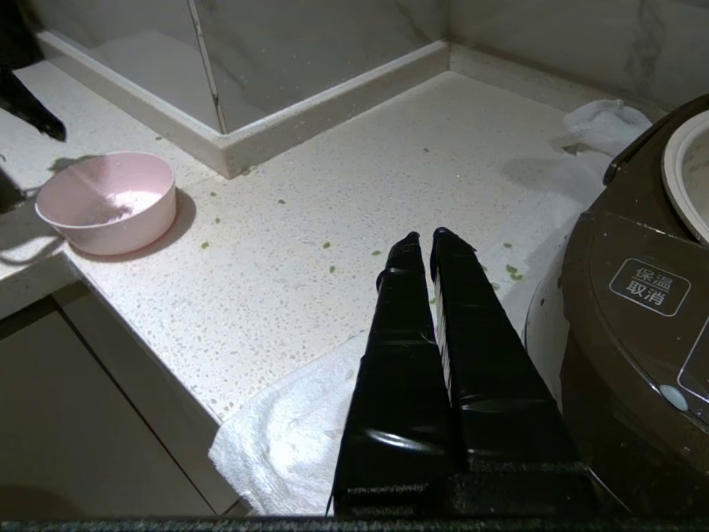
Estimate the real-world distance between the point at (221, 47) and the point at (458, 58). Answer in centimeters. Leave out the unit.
38.4
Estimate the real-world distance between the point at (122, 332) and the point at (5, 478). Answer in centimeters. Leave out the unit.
20.8
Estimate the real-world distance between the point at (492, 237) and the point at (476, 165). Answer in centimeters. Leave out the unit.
13.3
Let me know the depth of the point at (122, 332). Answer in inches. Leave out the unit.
22.5
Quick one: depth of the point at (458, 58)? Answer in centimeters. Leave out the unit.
71.2
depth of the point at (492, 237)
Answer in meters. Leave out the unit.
0.447
